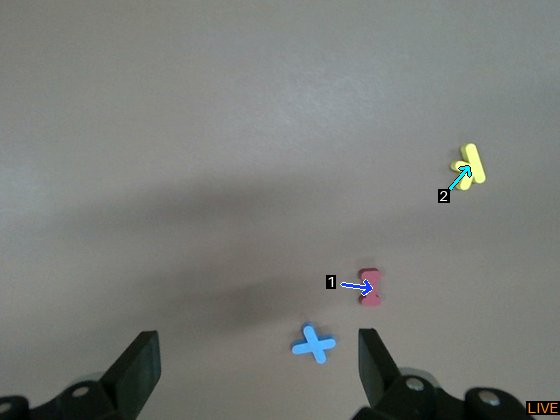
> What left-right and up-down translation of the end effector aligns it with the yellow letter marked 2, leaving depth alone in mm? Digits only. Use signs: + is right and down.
[+162, -82]
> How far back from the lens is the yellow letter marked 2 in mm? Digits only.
270
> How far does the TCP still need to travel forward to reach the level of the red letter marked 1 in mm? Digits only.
120
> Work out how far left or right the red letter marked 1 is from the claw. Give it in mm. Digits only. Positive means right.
+87
